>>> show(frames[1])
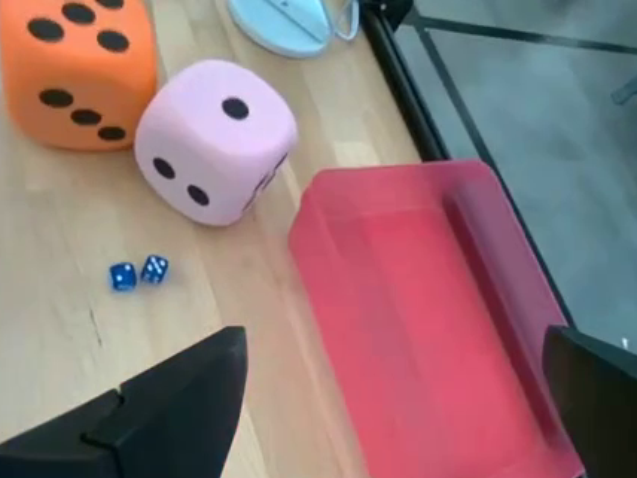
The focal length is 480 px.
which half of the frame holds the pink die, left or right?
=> left
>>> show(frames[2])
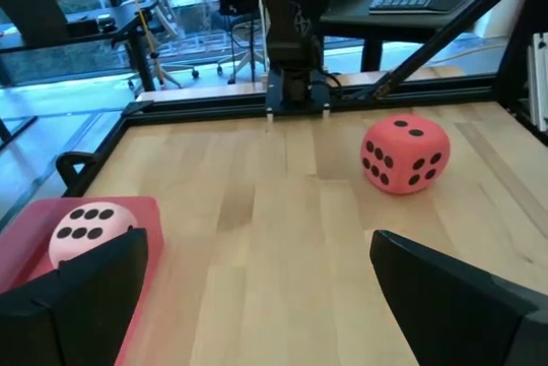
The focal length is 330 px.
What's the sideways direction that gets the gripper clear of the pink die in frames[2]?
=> left
